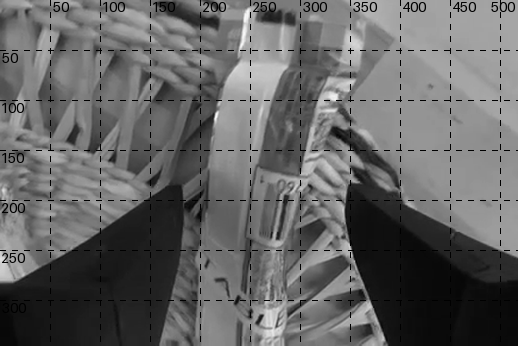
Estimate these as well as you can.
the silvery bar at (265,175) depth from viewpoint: 9.5 centimeters
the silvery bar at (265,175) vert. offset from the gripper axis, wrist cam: 1.3 centimeters up
